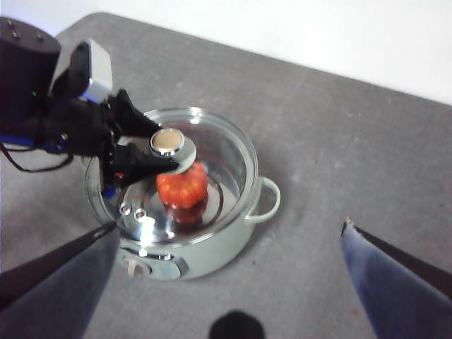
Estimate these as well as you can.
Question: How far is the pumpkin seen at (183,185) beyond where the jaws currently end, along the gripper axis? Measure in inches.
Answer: 12.3 inches.

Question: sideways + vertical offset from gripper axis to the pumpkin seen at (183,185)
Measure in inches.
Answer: 2.8 inches to the left, 4.7 inches down.

